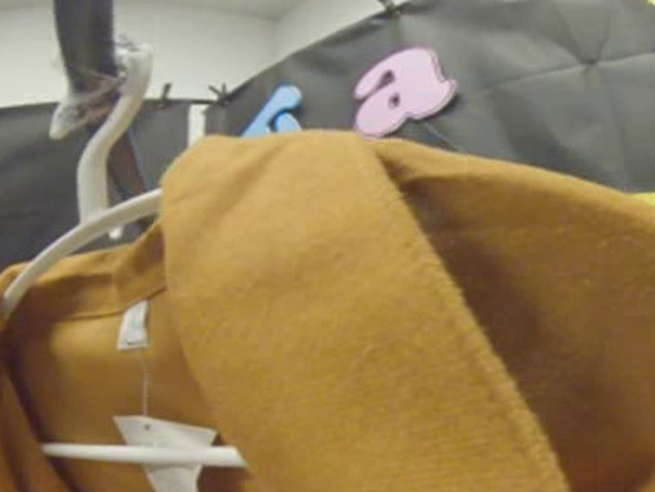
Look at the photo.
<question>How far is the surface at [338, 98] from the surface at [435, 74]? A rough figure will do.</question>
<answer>About 9 in</answer>
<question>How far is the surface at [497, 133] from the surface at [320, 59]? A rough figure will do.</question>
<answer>About 19 in</answer>
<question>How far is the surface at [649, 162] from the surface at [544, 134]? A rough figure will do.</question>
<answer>About 6 in</answer>
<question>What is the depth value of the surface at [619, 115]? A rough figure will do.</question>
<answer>About 21 in</answer>
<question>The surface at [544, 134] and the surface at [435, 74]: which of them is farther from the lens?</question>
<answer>The surface at [435, 74]</answer>
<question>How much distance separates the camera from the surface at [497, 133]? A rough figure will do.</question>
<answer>About 26 in</answer>
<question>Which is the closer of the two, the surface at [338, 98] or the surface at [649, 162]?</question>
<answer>The surface at [649, 162]</answer>
